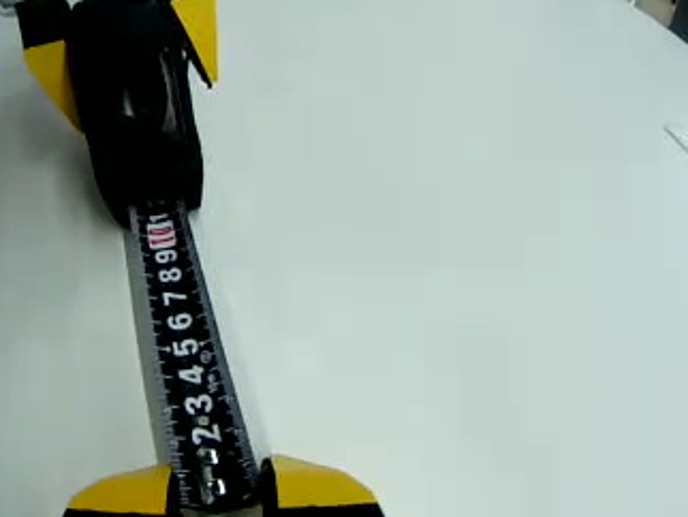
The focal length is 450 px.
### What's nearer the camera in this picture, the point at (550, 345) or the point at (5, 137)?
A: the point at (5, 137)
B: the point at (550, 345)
B: the point at (550, 345)

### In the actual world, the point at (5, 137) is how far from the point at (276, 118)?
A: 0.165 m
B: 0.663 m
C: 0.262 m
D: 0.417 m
A: 0.165 m

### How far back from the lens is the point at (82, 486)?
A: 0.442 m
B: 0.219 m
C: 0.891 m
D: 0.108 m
D: 0.108 m

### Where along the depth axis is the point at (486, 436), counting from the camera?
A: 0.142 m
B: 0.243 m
A: 0.142 m

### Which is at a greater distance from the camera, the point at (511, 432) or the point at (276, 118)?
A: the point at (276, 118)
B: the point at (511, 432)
A: the point at (276, 118)

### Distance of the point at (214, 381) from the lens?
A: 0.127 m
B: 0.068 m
A: 0.127 m

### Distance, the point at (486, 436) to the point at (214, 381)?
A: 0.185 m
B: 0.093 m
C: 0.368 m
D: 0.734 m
B: 0.093 m

